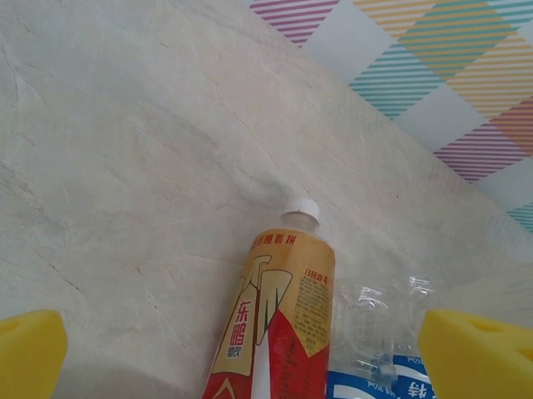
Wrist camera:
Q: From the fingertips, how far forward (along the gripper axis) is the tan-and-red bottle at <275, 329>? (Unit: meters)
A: Roughly 0.085 m ahead of the tips.
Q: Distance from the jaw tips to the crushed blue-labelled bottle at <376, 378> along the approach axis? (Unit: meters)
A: Approx. 0.089 m.
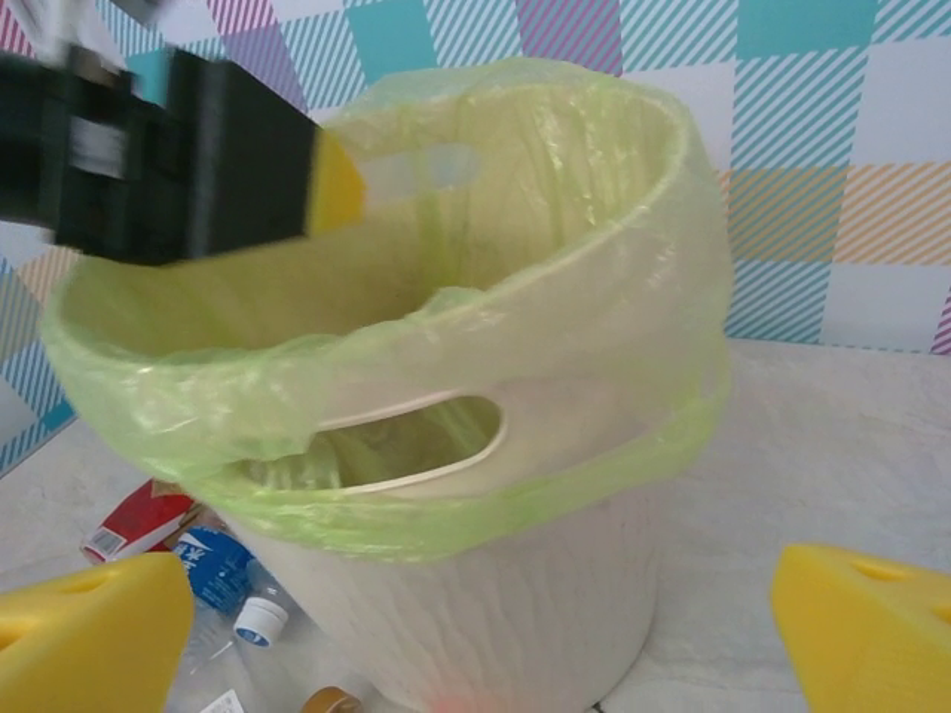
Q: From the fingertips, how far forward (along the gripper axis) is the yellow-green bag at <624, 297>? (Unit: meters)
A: Roughly 0.084 m ahead of the tips.
